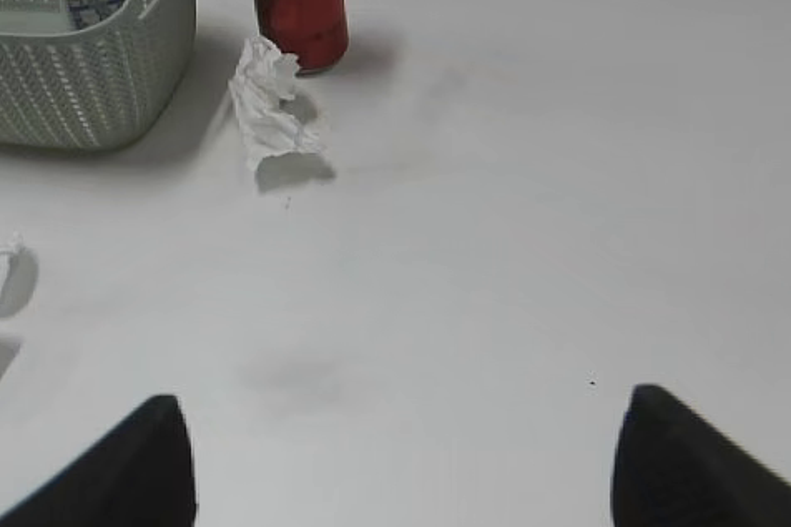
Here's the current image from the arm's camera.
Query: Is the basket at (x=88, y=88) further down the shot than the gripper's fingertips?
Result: No.
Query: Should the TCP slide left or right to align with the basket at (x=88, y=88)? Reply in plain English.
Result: The basket lies to the gripper's left.
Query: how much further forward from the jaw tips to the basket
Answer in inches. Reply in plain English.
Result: Measured along the approach axis, the fingertips are short of the basket by 14.0 in.
